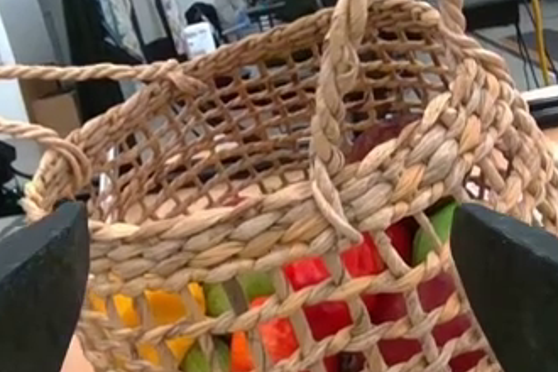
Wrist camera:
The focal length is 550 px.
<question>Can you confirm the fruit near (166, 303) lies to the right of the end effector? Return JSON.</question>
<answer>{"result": false}</answer>
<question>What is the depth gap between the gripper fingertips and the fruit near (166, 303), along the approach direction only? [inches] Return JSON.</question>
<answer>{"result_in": 3}</answer>
